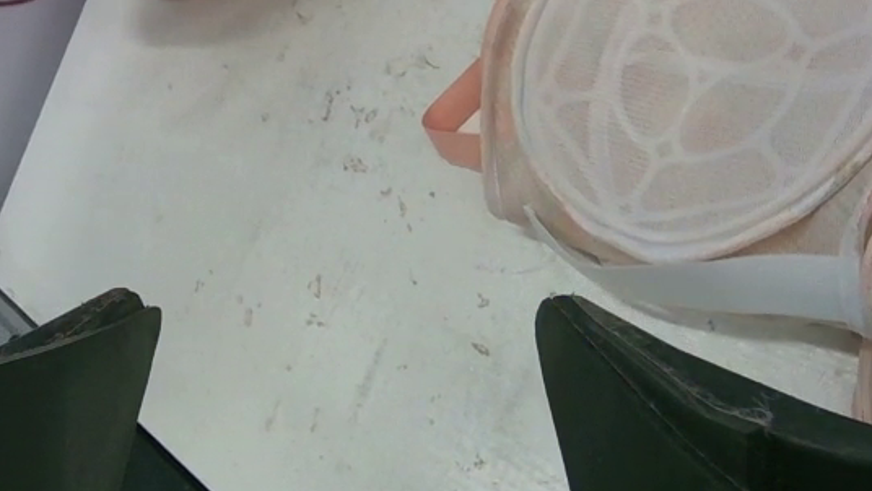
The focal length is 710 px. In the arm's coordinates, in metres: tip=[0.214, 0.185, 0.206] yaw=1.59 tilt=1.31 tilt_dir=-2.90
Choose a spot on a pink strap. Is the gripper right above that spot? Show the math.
Pink strap: at (454, 104)
Going straight down, the gripper lands at: (652, 390)
Gap right in the picture ≈ -0.076 m
Gap up in the picture ≈ 0.153 m
Picture right, in the arm's axes = (cos(yaw), sin(yaw)) = (cos(1.59), sin(1.59)) = (-0.019, 1.000)
Picture up, in the arm's axes = (-sin(yaw), cos(yaw)) = (-1.000, -0.019)
Move = gap right × picture right + gap up × picture up = -0.076 × (-0.019, 1.000) + 0.153 × (-1.000, -0.019) = (-0.152, -0.079) m
Goal = tip + move = (0.214, 0.185) + (-0.152, -0.079) = (0.062, 0.106) m
Length of the move = √((-0.152)² + (-0.079)²) = 0.171 m
Lined up (within 0.02 m)? 0.171 ≥ 0.02, so no
